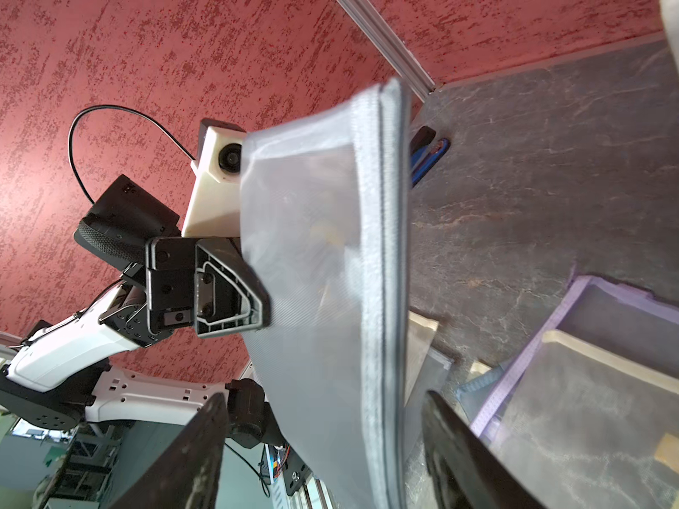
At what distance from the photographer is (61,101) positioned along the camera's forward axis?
1.663ft

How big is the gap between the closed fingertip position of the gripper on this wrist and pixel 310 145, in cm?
8.8

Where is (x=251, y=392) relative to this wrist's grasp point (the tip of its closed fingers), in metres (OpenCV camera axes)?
(-0.152, 0.181, 0.407)

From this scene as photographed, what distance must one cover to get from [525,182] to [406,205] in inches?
16.54

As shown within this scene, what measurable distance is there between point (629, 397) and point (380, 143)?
12.27 inches

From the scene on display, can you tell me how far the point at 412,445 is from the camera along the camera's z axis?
0.375 m

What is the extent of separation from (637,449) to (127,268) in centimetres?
45.0

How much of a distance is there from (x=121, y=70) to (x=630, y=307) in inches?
32.97

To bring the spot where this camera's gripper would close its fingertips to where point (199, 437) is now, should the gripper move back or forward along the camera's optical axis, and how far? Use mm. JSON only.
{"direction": "back", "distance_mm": 24}

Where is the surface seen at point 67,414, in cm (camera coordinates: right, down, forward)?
(-36.3, 19.9, 35.6)

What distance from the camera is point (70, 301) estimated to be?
617 mm

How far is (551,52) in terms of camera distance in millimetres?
497

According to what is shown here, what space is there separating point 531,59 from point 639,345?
48.5cm

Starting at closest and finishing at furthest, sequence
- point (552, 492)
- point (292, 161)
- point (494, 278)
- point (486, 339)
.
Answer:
1. point (292, 161)
2. point (552, 492)
3. point (486, 339)
4. point (494, 278)

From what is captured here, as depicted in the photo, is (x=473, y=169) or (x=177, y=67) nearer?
(x=473, y=169)

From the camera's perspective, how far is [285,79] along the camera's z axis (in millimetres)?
646

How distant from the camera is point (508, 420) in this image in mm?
297

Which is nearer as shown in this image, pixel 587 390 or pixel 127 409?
pixel 587 390

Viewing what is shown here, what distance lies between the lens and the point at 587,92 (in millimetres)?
409

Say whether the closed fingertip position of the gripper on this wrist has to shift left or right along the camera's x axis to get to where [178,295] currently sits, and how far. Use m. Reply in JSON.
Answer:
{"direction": "left", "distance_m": 0.109}

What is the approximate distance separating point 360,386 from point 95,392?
18.45 inches

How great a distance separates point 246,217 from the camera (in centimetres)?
16.6

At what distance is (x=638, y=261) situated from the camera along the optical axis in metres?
0.295

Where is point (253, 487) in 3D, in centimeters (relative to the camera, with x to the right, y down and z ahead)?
(-16.8, 42.0, 54.9)

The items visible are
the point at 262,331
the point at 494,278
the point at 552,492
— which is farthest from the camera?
the point at 494,278

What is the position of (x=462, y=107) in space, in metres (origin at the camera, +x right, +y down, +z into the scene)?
(0.250, -0.282, 0.604)

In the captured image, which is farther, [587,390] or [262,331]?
[587,390]
